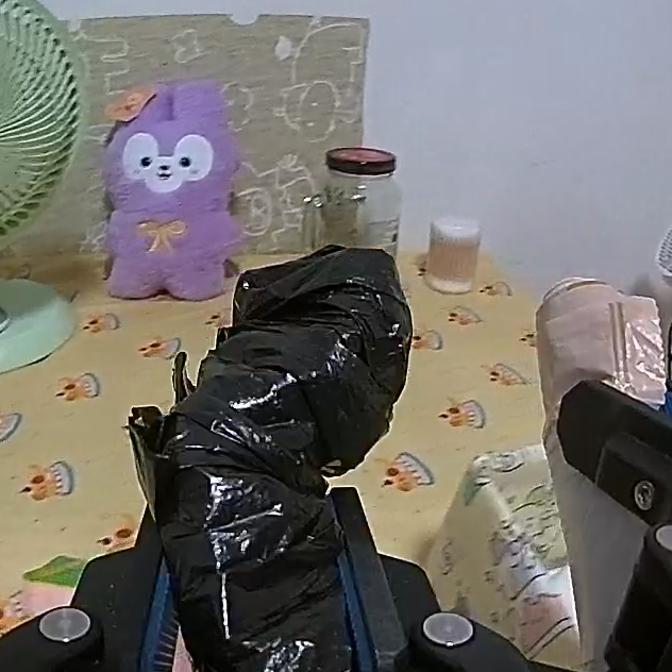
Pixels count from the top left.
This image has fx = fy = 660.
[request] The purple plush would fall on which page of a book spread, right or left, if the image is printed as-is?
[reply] left
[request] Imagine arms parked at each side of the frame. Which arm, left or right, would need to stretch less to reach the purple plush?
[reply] left
